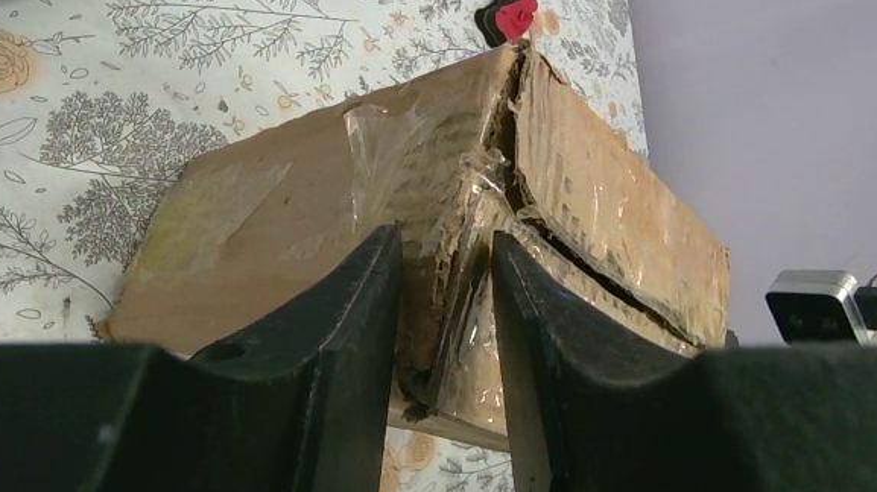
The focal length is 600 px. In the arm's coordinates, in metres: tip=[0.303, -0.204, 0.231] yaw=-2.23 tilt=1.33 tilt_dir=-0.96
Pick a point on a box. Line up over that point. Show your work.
Box: pixel (471, 151)
Spot straight below the gripper: (220, 278)
Error right in the image: about -0.002 m
Error up in the image: about 0.022 m
Image right, in the arm's axes = (cos(yaw), sin(yaw)) = (cos(-2.23), sin(-2.23)) = (-0.612, -0.790)
Image up, in the arm's axes = (-sin(yaw), cos(yaw)) = (0.790, -0.612)
Move = error right * image right + error up * image up = -0.002 * (-0.612, -0.790) + 0.022 * (0.790, -0.612) = (0.019, -0.012) m
New position = tip + move = (0.303, -0.204) + (0.019, -0.012) = (0.322, -0.216) m
Length of the move = sqrt(0.019^2 + (-0.012)^2) = 0.022 m
Lined up before the move (within 0.02 m)? 0.022 >= 0.02, so no
